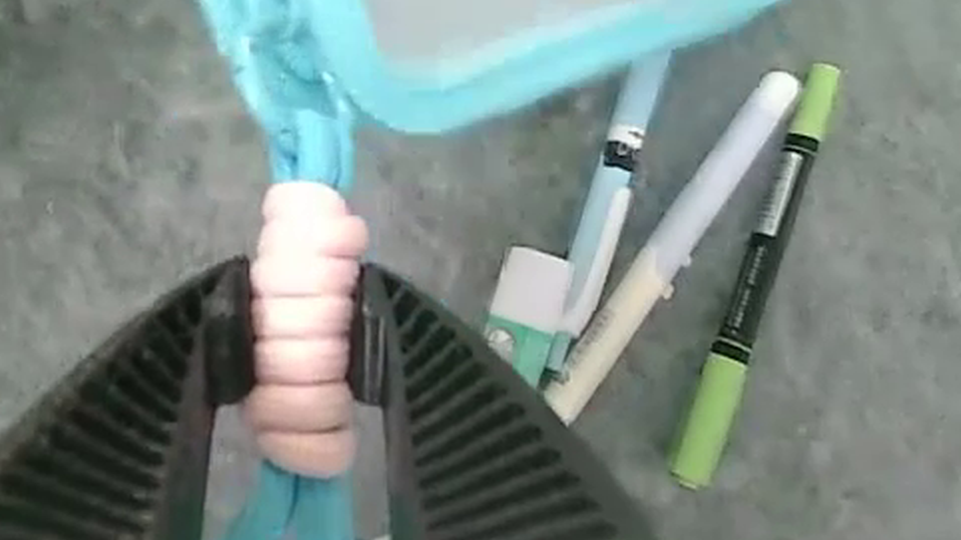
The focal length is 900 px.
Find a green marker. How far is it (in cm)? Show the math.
Position in the image: (746, 281)
Edge pixels: (686, 484), (826, 65)
Apparent size = sqrt((826 - 686)^2 + (484 - 65)^2) = 442 px
True size ≈ 13.9 cm
Depth = focal length * true size / apparent size = 900 * 13.9 / 442 = 28.3 cm
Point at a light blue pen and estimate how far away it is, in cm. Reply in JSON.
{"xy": [619, 172], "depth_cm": 27.6}
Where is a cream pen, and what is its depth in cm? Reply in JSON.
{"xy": [676, 238], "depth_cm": 27.7}
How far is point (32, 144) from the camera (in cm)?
25.7
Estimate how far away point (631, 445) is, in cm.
27.8
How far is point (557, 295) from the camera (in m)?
0.26
